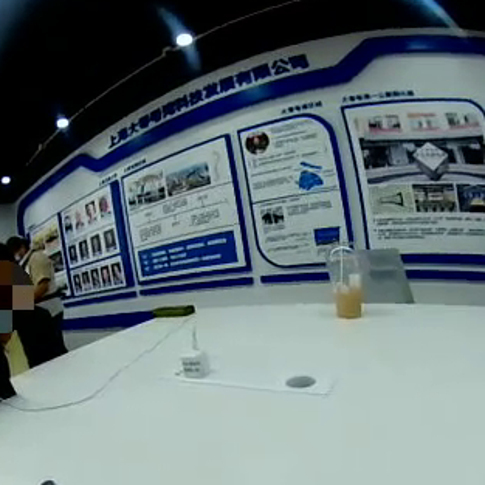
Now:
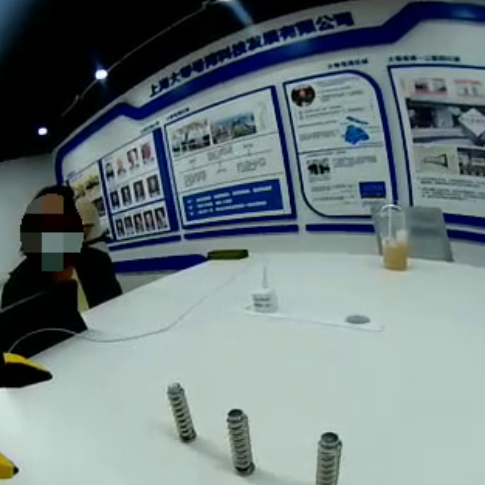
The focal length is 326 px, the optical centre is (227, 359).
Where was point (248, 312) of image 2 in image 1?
[177, 377]
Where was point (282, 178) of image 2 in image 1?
[236, 230]
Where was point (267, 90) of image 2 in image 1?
[221, 139]
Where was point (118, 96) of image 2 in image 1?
[79, 147]
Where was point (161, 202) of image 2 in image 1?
[118, 257]
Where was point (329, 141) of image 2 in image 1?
[283, 189]
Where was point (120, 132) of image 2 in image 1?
[79, 184]
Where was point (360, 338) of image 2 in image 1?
[301, 403]
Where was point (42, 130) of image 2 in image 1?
[5, 180]
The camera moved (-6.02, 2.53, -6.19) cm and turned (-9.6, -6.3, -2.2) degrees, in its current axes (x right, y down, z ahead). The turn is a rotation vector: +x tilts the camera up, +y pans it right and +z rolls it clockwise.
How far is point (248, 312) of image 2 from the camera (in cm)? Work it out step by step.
Same point in image 1: (177, 377)
Lens distortion: small
Corrected for the turn = (177, 377) rotated by (9.6, 6.3, 2.2) degrees = (214, 321)
Parallax in x = 214 - 248 = -34 px
Pixels from centre = 214 - 227 = -13 px
Depth = (focal length * move right - pixels from centre * move ahead) / parallax = (326 * (-6.02) - (-13) * (-6.19)) / (-34) = (-1962.52 - 80.47) / (-34) = -2042.99 / (-34) = 60.1 cm
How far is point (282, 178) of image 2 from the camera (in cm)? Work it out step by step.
Same point in image 1: (236, 230)
Lens distortion: too large to triangulate
Depth ≈ 211.7 cm
